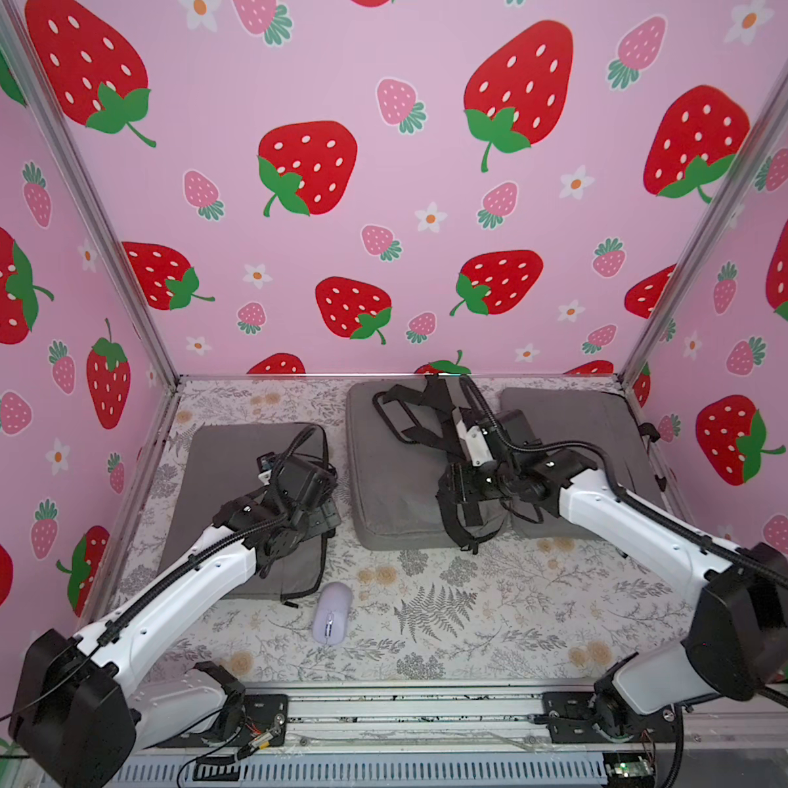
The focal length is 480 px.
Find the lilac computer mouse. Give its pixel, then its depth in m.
(333, 603), 0.857 m
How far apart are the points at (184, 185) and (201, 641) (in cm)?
83.2
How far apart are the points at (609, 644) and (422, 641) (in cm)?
32.3
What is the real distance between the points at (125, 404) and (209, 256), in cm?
37.5
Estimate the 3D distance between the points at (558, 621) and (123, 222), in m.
1.12
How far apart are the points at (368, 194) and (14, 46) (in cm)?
57.4
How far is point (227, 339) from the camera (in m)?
1.19
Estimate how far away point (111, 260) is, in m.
0.97
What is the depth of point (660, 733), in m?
0.74
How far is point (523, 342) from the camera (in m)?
1.20
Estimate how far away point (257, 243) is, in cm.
98.9
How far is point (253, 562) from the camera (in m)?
0.55
